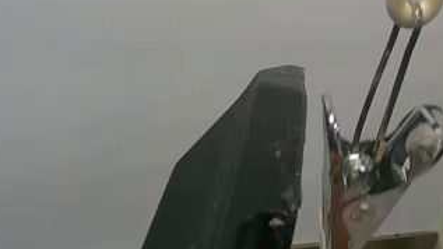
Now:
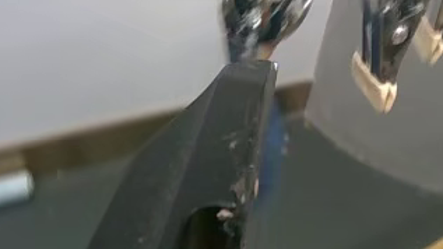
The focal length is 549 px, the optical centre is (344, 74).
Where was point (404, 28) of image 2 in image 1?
moved
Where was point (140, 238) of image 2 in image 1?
on the gripper
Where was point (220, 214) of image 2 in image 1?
on the gripper
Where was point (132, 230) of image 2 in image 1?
on the gripper
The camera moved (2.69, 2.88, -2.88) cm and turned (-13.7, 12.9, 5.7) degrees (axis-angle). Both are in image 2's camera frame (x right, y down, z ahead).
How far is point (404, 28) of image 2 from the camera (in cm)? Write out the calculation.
In image 1: it moved, so can't triangulate
Estimated depth ~ 18.7 cm
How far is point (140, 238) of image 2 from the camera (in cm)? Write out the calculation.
In image 1: it moves with the camera, so can't triangulate
Estimated depth ~ 6.2 cm
